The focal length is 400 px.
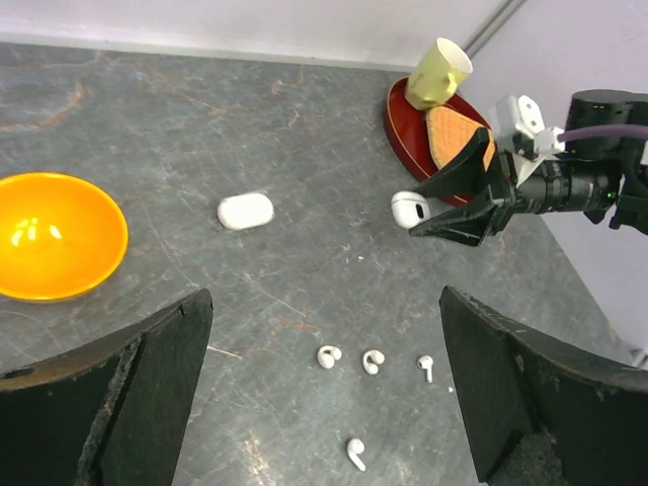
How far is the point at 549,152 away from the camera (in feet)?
1.124

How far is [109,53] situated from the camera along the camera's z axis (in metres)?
0.486

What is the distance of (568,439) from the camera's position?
6.9 centimetres

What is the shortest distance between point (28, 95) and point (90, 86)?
0.204 feet

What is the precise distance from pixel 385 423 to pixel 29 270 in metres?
0.374

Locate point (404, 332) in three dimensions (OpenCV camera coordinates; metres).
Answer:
(0.096, 0.113, 0.511)

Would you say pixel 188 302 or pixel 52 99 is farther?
pixel 52 99

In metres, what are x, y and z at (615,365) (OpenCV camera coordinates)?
(0.057, 0.024, 0.079)

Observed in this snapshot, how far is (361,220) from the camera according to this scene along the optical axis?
22.22 inches

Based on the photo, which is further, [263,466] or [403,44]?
[403,44]

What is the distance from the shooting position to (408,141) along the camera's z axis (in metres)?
0.705

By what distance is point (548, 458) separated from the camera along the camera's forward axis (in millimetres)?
76

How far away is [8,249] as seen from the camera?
31.7 cm

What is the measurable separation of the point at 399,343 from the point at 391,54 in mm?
601

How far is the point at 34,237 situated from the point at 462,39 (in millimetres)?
888

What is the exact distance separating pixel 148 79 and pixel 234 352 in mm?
357

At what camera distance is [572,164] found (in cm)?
39.6

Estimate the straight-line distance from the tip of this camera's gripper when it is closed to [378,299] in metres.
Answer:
0.375

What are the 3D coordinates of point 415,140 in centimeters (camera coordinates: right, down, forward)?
(15.5, -18.8, 71.6)

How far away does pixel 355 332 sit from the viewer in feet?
1.559

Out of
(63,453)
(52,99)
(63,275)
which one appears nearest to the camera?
(63,453)

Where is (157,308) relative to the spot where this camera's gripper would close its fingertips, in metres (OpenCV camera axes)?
(-0.164, 0.043, 0.231)

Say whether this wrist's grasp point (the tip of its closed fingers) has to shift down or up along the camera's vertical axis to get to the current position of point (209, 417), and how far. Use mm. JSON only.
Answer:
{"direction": "down", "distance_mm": 139}

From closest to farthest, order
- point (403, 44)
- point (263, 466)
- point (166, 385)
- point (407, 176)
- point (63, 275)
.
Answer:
1. point (166, 385)
2. point (63, 275)
3. point (263, 466)
4. point (407, 176)
5. point (403, 44)

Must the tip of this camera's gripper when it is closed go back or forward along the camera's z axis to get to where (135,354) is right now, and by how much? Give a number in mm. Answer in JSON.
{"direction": "back", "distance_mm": 58}

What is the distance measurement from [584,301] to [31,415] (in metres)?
0.879

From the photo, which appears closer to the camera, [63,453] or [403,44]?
[63,453]
